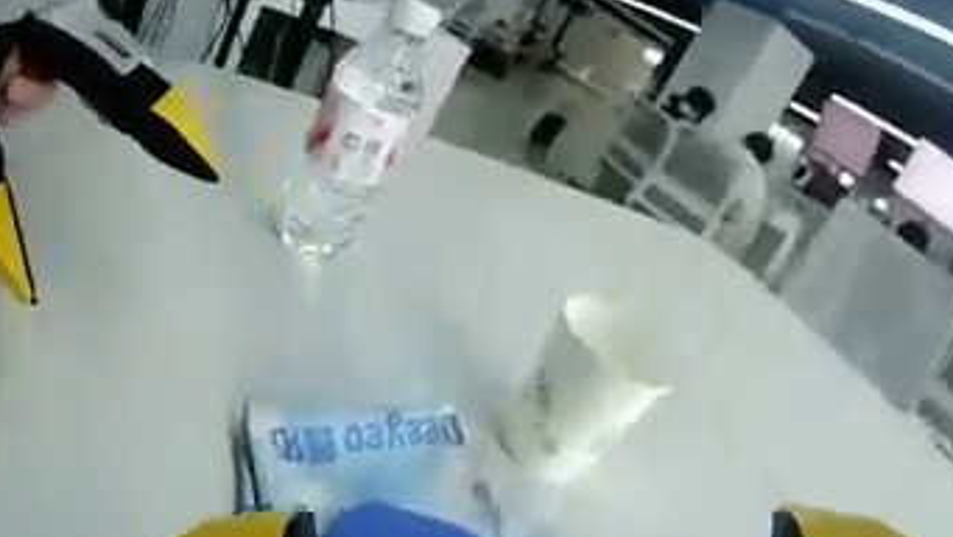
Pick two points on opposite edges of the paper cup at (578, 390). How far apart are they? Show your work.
True span ≈ 5.6 cm
Endpoints: (542, 354), (621, 433)
Span in the image = sqrt((621 - 542)^2 + (433 - 354)^2) = 112 px
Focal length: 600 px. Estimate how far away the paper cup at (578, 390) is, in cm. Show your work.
Distance from the camera = focal length * true span / span in the image = 600 * 5.6 / 112 = 30.0 cm
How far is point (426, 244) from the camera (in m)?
0.481
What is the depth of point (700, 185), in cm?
307.6
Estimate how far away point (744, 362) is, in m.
0.641
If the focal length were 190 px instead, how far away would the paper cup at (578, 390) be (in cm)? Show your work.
Distance from the camera = focal length * true span / span in the image = 190 * 5.6 / 112 = 9.5 cm
